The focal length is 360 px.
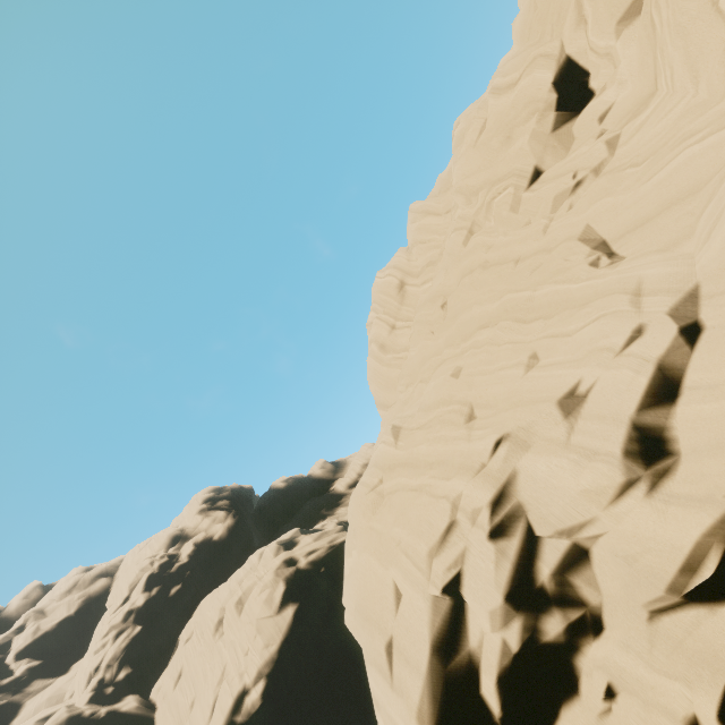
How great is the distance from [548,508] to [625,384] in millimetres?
3451

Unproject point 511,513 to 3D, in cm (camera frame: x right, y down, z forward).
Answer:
(363, 369, 884)

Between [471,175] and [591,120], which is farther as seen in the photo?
[471,175]

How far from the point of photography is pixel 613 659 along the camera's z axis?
791 cm

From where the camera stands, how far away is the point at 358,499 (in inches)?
532

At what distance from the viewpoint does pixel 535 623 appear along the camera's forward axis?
8672 mm

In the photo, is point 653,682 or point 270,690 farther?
point 270,690

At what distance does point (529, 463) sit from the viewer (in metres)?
8.88

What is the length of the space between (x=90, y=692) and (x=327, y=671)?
112ft

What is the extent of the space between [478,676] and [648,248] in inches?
501

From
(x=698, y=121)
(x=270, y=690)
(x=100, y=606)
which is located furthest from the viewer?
(x=100, y=606)

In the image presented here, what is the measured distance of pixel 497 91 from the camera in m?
17.0

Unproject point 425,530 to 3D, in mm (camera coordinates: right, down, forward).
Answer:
(1702, 4554, 9812)

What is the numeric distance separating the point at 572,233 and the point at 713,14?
607 cm

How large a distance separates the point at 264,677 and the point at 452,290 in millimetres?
45676

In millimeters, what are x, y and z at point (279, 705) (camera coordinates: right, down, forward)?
(-8879, 36542, 38656)

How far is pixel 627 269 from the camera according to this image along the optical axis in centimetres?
1068

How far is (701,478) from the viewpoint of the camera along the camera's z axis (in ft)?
23.3

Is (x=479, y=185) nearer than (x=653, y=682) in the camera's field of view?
No

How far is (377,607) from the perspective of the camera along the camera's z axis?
10727 mm

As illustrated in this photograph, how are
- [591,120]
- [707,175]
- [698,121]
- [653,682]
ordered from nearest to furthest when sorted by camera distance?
[653,682], [707,175], [698,121], [591,120]

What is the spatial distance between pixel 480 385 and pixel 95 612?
88778 mm

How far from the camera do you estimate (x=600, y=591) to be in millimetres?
8141
